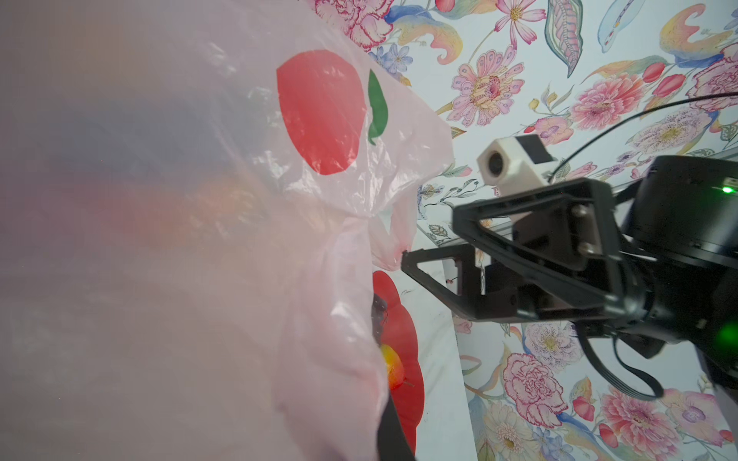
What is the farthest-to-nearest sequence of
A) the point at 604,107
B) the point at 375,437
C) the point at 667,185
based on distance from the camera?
1. the point at 604,107
2. the point at 667,185
3. the point at 375,437

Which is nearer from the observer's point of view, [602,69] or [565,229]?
[565,229]

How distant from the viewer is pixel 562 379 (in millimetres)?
652

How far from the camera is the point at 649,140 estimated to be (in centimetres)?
59.9

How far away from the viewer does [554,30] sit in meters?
0.425

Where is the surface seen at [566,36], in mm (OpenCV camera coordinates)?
(338, -294, 433)

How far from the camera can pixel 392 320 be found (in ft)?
1.418

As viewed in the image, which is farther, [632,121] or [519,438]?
[519,438]

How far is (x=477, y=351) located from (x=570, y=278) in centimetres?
77.7

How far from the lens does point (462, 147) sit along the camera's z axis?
622 millimetres

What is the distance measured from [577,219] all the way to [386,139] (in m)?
0.115

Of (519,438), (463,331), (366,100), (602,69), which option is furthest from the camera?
(463,331)

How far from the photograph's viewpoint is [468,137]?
0.600m

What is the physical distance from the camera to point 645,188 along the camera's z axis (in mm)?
190

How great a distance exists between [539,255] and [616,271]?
0.109ft

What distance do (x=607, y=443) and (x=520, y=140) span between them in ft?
2.446

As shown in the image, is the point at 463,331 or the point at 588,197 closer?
the point at 588,197

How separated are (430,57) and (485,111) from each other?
0.171m

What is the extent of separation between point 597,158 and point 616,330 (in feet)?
2.121

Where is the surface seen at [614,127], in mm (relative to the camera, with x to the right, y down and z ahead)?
(551, -201, 571)

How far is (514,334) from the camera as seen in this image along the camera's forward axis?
29.41 inches

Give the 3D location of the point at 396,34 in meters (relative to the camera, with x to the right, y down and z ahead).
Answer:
(0.052, -0.291, 0.424)

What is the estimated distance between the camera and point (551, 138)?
601 mm
